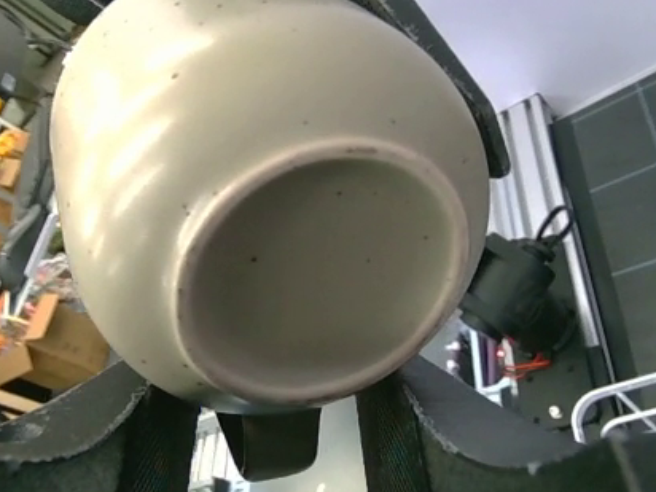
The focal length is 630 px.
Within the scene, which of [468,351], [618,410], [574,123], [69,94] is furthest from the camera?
[574,123]

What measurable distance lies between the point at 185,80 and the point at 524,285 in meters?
0.487

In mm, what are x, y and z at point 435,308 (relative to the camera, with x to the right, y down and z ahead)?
(15, 9, 90)

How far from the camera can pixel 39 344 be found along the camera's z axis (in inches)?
101.73

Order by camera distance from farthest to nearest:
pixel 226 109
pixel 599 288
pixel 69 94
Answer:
pixel 599 288
pixel 69 94
pixel 226 109

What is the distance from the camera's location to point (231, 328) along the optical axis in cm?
8.0

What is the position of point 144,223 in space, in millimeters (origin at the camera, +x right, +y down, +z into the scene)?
(-22, -3, 72)

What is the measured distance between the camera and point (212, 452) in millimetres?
883

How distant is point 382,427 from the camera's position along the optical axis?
0.093 m

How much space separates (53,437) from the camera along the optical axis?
2.63 inches

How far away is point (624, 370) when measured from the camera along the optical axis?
555 mm

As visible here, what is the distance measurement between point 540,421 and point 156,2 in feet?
1.860

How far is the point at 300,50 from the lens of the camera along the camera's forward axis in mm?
74

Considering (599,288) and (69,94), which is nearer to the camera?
(69,94)

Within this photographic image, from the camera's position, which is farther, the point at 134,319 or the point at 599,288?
the point at 599,288

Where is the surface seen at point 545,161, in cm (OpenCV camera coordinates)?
(24.6, -9.6, 72.1)

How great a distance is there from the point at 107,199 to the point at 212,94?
18 mm

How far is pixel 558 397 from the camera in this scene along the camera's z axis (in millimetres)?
574

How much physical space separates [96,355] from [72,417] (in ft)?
9.456

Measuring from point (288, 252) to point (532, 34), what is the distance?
715 millimetres

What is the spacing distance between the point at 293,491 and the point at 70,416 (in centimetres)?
72.3

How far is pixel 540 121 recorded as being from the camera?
29.76 inches

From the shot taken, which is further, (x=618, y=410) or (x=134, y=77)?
(x=618, y=410)
